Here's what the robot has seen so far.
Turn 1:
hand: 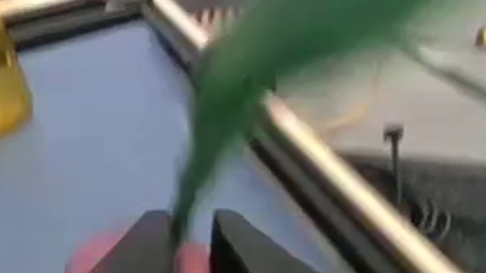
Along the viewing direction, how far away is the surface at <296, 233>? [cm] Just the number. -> 32.5
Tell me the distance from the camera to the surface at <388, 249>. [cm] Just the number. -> 29.2
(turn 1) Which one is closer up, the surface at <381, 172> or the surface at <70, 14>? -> surface at <70, 14>
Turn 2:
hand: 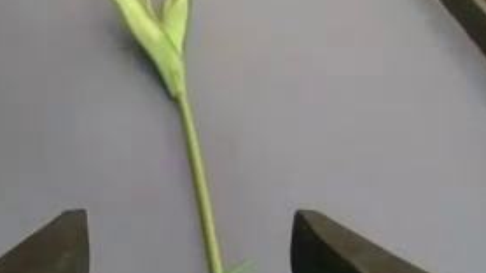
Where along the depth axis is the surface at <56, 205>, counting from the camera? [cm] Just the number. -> 26.2
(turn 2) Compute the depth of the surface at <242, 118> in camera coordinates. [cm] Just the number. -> 31.9
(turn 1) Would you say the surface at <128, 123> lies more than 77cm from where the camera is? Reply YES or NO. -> NO
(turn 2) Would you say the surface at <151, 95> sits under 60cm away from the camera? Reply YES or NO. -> YES
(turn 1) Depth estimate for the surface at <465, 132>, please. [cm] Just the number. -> 186.9
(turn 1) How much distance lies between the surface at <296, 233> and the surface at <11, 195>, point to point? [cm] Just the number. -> 18.4
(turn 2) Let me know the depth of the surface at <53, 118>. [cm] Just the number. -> 29.4
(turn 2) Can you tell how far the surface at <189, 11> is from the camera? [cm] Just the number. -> 36.7
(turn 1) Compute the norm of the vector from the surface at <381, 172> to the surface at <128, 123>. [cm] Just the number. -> 42.1
